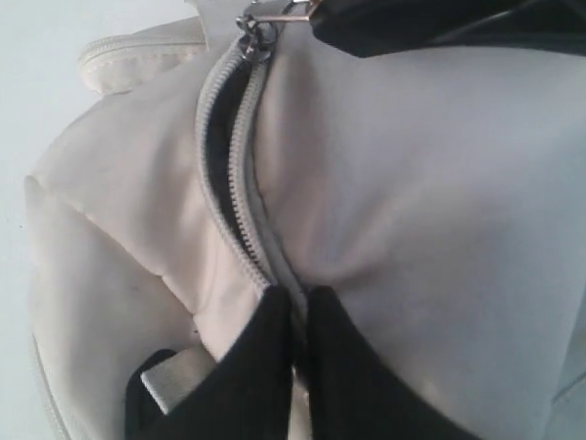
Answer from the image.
Report the depth value at the spot at (x=118, y=24). I need it in cm. Answer: 34.2 cm
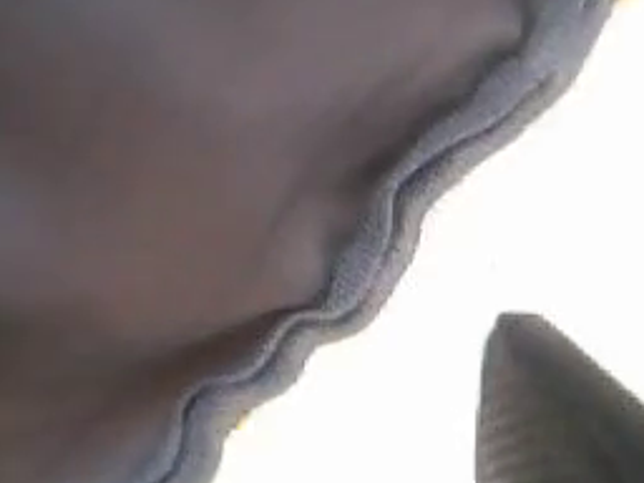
Report the depth value at the spot at (x=79, y=8). I need it in cm. Answer: 11.4 cm
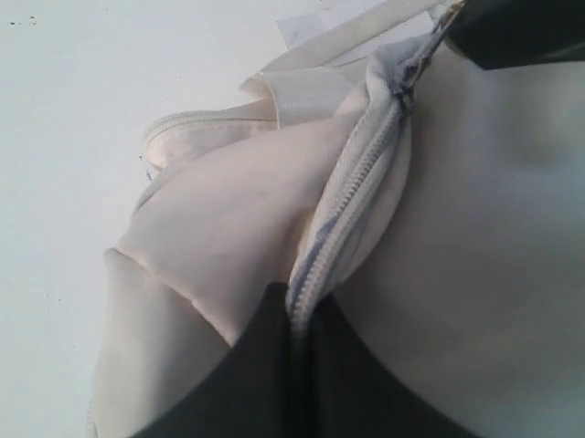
Report the depth value at the spot at (x=279, y=361). I need it in cm. Answer: 8.1 cm
